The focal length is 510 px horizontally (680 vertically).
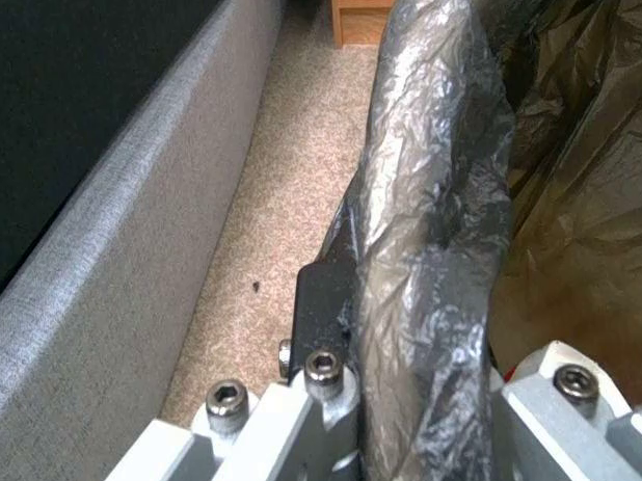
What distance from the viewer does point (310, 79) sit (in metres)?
0.796

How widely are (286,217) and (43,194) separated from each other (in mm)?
315

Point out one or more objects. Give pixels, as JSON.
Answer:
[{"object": "black bag liner", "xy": [437, 172]}]

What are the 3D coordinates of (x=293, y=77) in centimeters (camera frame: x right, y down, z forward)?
(-4.4, -19.5, 80.0)

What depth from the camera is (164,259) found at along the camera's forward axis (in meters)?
0.449

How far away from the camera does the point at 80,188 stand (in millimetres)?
385

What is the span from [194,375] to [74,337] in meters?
0.169

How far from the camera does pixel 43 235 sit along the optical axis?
1.176 ft

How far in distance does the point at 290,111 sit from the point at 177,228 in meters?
0.326

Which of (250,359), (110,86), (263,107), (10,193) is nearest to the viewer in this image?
(10,193)

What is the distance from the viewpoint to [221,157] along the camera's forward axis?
22.39 inches

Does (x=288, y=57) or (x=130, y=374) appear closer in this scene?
(x=130, y=374)

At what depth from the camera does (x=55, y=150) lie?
35.6cm

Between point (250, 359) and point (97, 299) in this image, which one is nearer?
point (97, 299)

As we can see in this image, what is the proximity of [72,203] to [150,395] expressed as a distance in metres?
0.144

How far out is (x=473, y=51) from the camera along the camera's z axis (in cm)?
12.3

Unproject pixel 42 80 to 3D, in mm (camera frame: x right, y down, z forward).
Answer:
(-187, -81, 338)

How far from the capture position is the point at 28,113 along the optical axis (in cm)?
33.2
